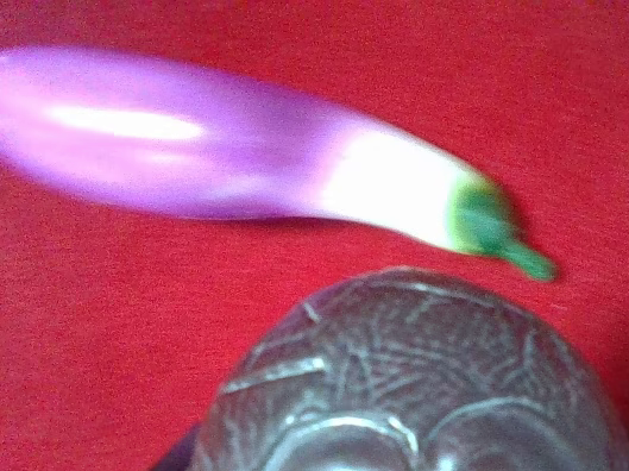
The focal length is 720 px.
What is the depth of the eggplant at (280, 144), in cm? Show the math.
Actual size ≈ 4.1 cm
Edges: (268, 216), (290, 91)
Size in pixels = √((290 − 268)² + (216 − 91)²) = 127 px
Depth = focal length × actual size / size in pixels = 720 × 4.1 / 127 = 23.2 cm
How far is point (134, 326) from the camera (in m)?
0.287
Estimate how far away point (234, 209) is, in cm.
24.0
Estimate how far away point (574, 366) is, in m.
0.089
